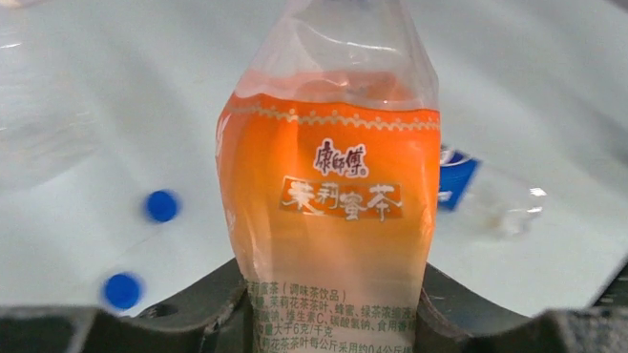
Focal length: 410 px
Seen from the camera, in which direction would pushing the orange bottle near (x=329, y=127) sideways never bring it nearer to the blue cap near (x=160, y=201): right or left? Right
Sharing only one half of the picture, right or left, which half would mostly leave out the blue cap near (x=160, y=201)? Right
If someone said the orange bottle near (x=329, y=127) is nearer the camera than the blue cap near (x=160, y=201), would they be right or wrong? Right
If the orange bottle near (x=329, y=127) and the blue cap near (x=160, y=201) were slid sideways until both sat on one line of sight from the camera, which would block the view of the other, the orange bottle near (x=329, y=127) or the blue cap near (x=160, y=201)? The orange bottle
